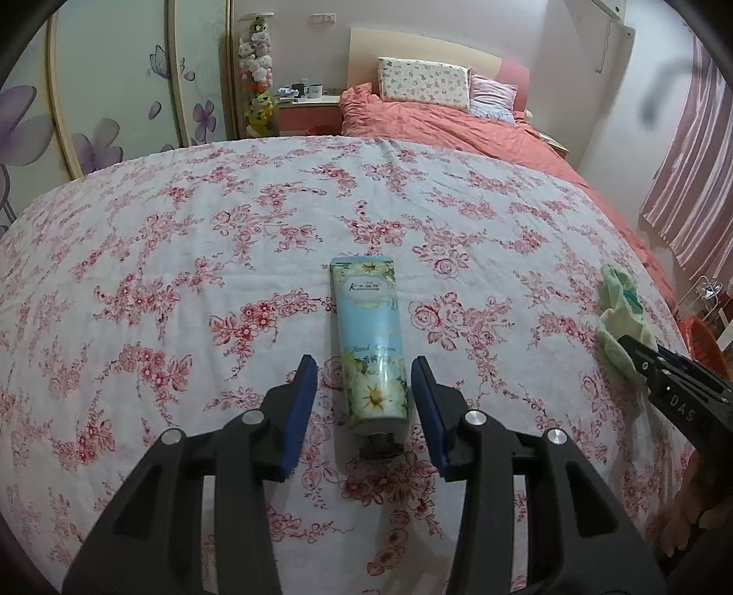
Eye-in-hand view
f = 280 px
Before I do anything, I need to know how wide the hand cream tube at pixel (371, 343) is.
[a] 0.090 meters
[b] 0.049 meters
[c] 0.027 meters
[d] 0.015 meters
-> [c]
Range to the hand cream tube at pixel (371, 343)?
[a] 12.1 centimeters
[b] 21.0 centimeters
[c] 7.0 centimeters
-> [a]
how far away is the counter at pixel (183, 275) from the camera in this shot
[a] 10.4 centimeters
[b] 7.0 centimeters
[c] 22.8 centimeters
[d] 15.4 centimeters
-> [d]
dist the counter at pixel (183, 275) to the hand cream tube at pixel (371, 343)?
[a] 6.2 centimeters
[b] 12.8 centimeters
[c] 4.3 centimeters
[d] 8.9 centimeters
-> [b]
